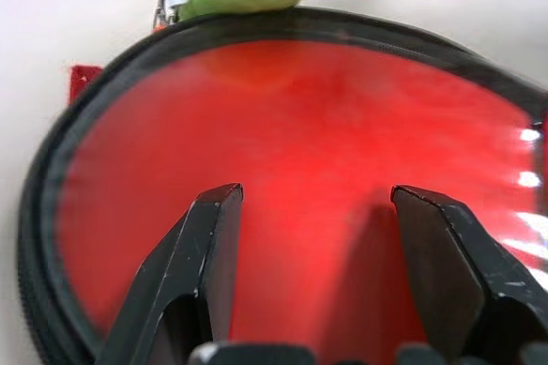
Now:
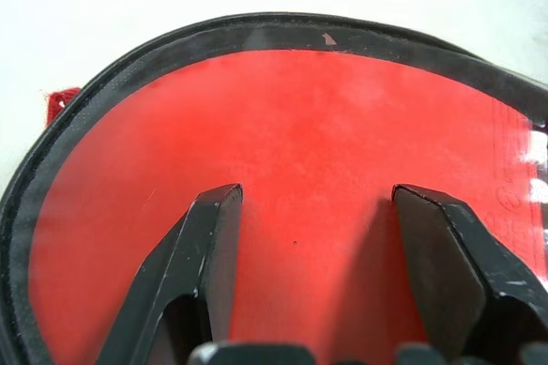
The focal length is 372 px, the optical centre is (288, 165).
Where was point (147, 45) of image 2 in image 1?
[171, 29]
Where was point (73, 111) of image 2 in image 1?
[100, 83]
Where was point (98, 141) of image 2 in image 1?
[122, 112]
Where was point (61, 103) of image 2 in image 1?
[83, 78]
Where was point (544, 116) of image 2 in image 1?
[540, 115]
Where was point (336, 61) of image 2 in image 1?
[347, 54]
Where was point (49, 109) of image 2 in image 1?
[71, 82]
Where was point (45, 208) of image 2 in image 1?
[72, 168]
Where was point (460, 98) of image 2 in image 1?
[462, 93]
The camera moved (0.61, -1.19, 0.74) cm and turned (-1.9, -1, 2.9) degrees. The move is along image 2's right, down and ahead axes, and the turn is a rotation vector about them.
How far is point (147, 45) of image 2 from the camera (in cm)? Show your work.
Same point in image 1: (171, 29)
Lens distortion: small
Corrected for the turn = (171, 29) rotated by (1.9, 1, -2.9) degrees = (170, 22)
Shift in x = 170 - 147 = 23 px
Pixels from centre = 170 - 288 = -118 px
Depth = (focal length * move right - pixels from centre * move ahead) / shift = (372 * 0.61 - (-118) * 0.74) / 23 = (226.92 - (-87.32)) / 23 = 314.24 / 23 = 13.7 cm
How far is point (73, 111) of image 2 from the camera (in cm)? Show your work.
Same point in image 1: (100, 83)
Lens distortion: small
Corrected for the turn = (100, 83) rotated by (1.9, 1, -2.9) degrees = (103, 80)
Shift in y = 80 - 111 = -31 px
Pixels from centre = 80 - 165 = -85 px
Depth = (focal length * move down - pixels from centre * move ahead) / shift = (372 * (-1.19) - (-85) * 0.74) / (-31) = (-442.68 - (-62.9)) / (-31) = -379.78 / (-31) = 12.3 cm
